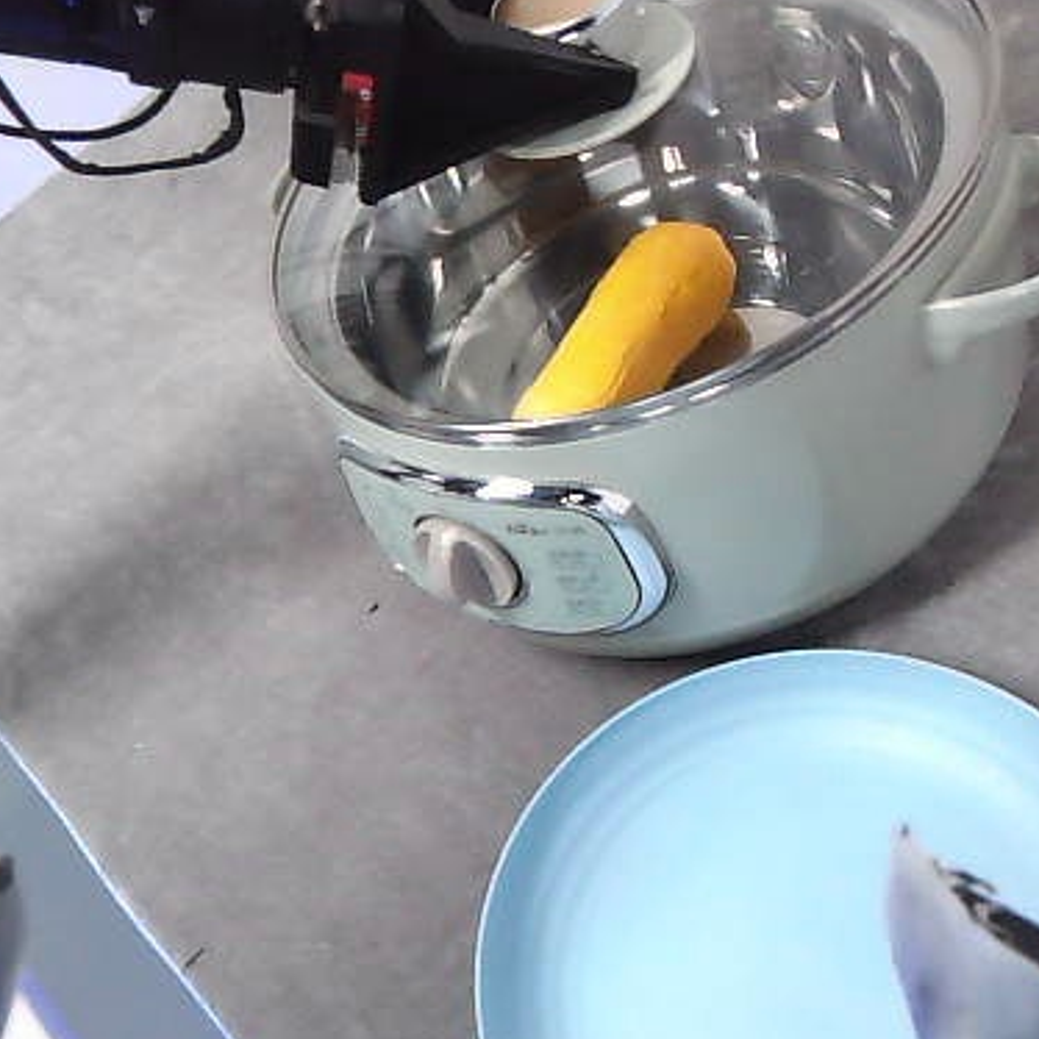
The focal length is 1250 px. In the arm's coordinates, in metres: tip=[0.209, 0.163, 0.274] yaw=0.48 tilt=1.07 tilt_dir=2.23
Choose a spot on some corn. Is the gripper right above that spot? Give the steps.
Corn: pixel (632, 318)
Going straight down, the gripper lands: below the image
Offset right in the image ≈ 0.009 m
Offset up in the image ≈ 0.309 m
Image right, in the arm's axes = (cos(yaw), sin(yaw)) = (cos(0.48), sin(0.48)) = (0.887, 0.462)
Image up, in the arm's axes = (-sin(yaw), cos(yaw)) = (-0.462, 0.887)
Move = offset right × image right + offset up × image up = 0.009 × (0.887, 0.462) + 0.309 × (-0.462, 0.887) = (-0.135, 0.278) m
New position = tip + move = (0.209, 0.163) + (-0.135, 0.278) = (0.074, 0.441) m
Distance to move = √((-0.135)² + 0.278²) = 0.309 m
Lined up (within 0.02 m)? 0.309 ≥ 0.02, so no
